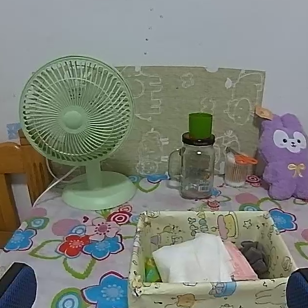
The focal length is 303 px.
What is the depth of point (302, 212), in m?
0.608
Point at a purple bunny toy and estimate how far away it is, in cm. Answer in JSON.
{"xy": [289, 158], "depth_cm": 65.7}
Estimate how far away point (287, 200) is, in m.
0.662
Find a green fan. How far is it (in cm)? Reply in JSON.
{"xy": [78, 131], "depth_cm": 51.8}
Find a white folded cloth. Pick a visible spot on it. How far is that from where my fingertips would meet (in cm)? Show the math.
Where the fingertips would meet: at (158, 258), depth ≈ 13.1 cm
White folded cloth: at (191, 261), depth ≈ 34.7 cm
Ahead = object depth − fingertip depth = 34.7 − 13.1 = 21.6 cm
Right of the fingertips ≈ 3.8 cm
Down from the fingertips ≈ 6.2 cm
Distance = √(ahead² + right² + down²) = √(21.6² + 3.8² + 6.2²) = 22.8 cm
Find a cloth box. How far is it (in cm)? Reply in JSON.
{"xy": [208, 305], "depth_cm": 31.2}
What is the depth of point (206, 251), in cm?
35.4
